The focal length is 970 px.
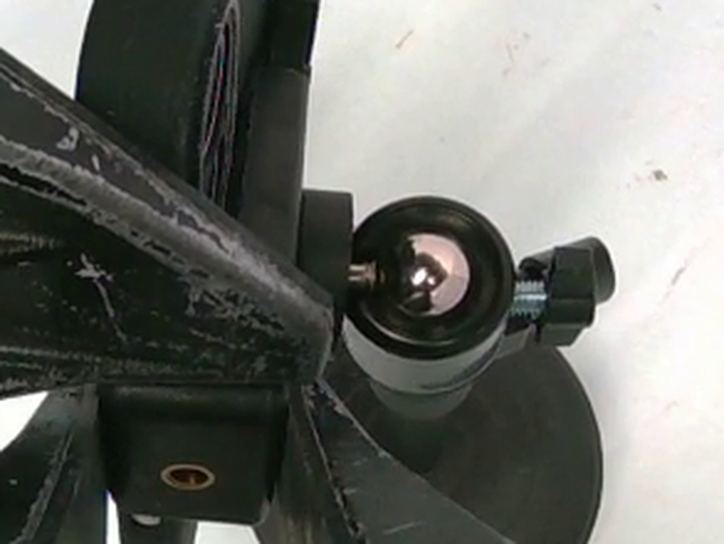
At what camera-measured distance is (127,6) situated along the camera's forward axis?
0.10 meters

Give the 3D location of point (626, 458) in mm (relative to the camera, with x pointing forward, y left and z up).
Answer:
(318, -81, -58)

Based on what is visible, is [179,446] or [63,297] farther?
[179,446]

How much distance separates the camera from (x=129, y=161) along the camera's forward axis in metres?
0.10

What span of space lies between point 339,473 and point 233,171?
0.06 metres

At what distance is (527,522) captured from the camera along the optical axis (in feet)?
0.99

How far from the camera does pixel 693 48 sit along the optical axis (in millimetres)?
367

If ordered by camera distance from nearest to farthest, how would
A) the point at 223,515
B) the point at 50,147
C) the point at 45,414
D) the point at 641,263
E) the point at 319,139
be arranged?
1. the point at 50,147
2. the point at 45,414
3. the point at 223,515
4. the point at 641,263
5. the point at 319,139

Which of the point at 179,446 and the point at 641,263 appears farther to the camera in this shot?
the point at 641,263

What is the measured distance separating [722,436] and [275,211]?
225 millimetres

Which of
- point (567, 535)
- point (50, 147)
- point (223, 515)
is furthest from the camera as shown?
point (567, 535)

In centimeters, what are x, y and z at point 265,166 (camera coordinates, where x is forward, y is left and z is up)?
(14.4, 1.5, 1.6)

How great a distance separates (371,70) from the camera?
1.227 ft

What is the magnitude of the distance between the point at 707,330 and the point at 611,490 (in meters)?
0.06

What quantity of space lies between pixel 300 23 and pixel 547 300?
0.06 metres

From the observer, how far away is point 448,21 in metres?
0.38

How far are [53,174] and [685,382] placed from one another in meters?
0.27

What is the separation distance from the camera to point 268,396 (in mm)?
126

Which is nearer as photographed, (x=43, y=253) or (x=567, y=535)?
(x=43, y=253)

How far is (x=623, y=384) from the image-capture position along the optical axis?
327 millimetres

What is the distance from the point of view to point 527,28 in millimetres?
375

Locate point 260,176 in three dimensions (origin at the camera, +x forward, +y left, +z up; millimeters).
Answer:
(142, 15, 14)
